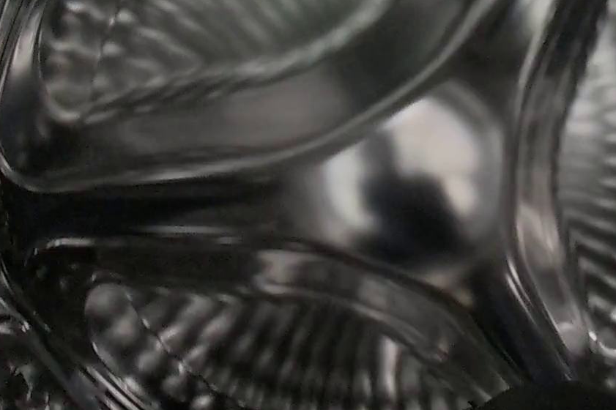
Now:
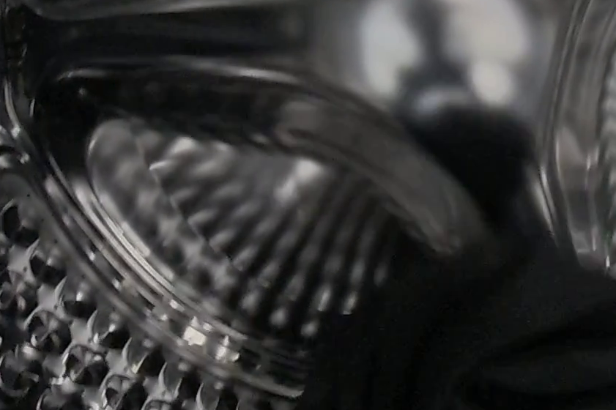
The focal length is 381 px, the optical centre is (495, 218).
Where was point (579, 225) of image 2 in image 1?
[554, 303]
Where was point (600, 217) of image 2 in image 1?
[573, 290]
